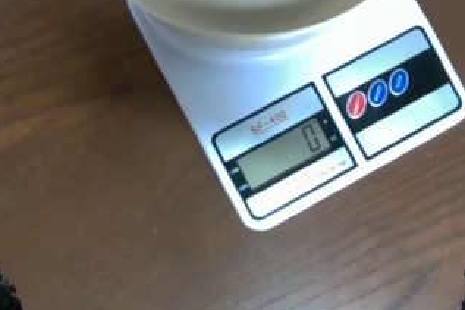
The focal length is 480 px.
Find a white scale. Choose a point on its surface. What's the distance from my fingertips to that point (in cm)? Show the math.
Where the fingertips would meet: pixel (238, 305), depth ≈ 9.5 cm
White scale: pixel (308, 107), depth ≈ 27.4 cm
Forward = object depth - fingertip depth = 27.4 - 9.5 = 17.9 cm
Right of the fingertips ≈ 3.9 cm
Down from the fingertips ≈ -5.0 cm
Total distance = sqrt(forward^2 + right^2 + down^2) = sqrt(17.9^2 + 3.9^2 + (-5.0)^2) = 19.0 cm
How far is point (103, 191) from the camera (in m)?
0.29
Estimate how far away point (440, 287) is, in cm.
27.8
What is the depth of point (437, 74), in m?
0.28
